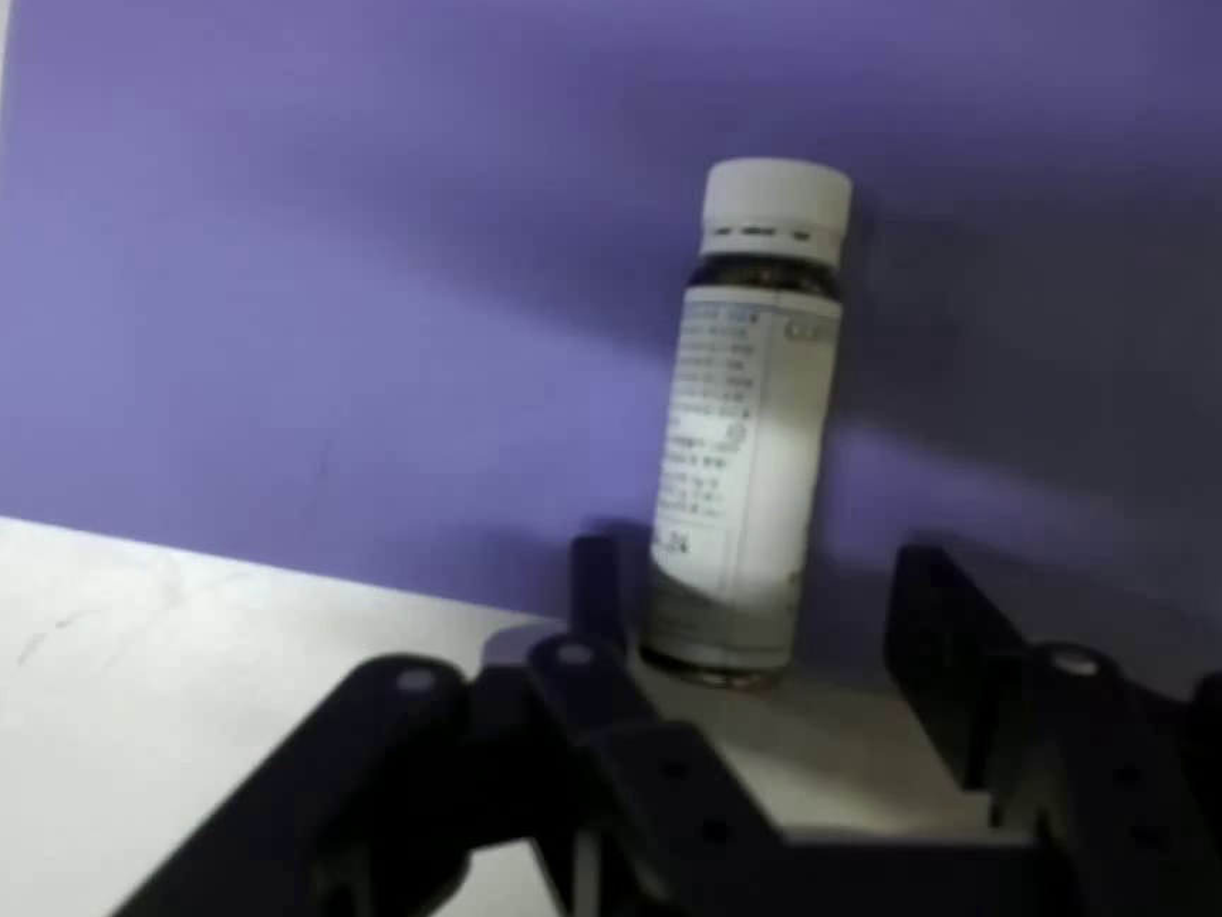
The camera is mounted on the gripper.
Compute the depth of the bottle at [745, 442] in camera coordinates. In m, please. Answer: 0.162 metres.
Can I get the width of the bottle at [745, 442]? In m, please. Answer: 0.025 metres.
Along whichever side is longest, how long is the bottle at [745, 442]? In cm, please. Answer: 8.1 centimetres.
